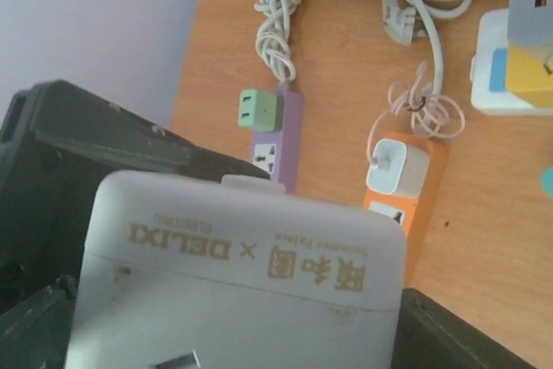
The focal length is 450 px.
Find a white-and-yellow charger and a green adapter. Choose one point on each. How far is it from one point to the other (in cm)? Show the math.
White-and-yellow charger: at (550, 10), depth ~ 21.8 cm
Green adapter: at (257, 106), depth ~ 47.1 cm
Gap in the image plane ~ 13.2 cm
Depth gap = 47.1 - 21.8 = 25.3 cm
Total distance = sqrt(gap in the image plane**2 + depth gap**2) = sqrt(13.2**2 + 25.3**2) = 28.5 cm
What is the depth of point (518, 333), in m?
0.325
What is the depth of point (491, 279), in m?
0.344
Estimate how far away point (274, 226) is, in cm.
7.5
